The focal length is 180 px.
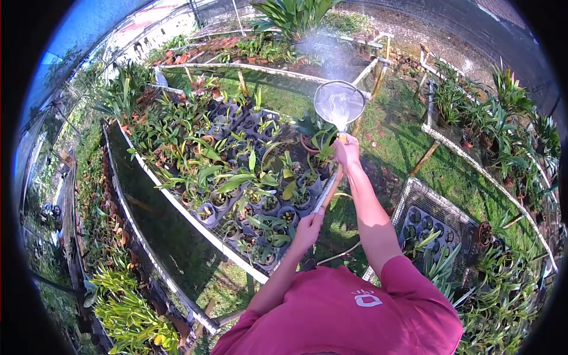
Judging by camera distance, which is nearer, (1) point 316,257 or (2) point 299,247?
(2) point 299,247

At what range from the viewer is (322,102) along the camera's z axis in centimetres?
64.1

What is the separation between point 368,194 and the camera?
17.49 inches

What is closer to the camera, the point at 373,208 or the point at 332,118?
the point at 373,208

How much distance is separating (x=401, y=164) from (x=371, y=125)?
54.9 cm

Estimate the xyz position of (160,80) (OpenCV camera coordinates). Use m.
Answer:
(-2.573, -1.952, 2.367)

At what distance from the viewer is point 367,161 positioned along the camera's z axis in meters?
1.704

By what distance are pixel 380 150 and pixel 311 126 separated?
3.716 ft

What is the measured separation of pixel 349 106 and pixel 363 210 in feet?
1.326

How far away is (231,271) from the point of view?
4.395 ft

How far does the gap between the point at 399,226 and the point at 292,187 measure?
2.050 feet

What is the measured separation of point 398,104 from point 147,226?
11.061 feet

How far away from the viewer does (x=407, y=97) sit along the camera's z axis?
6.530 feet

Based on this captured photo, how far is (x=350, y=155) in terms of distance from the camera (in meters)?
0.499

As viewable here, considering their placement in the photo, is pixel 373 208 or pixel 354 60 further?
pixel 354 60

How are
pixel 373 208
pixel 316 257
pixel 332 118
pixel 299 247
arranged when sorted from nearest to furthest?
pixel 373 208 < pixel 299 247 < pixel 332 118 < pixel 316 257

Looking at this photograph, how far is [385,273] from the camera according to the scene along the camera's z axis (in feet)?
1.013

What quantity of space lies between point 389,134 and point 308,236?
1776 millimetres

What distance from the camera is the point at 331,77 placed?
5.104ft

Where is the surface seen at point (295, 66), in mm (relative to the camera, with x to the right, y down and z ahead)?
(7, -1047, 1412)

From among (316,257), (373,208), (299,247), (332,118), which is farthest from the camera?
(316,257)

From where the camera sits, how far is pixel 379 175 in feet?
5.340

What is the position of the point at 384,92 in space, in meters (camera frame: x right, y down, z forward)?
(1.216, -1.203, 2.037)
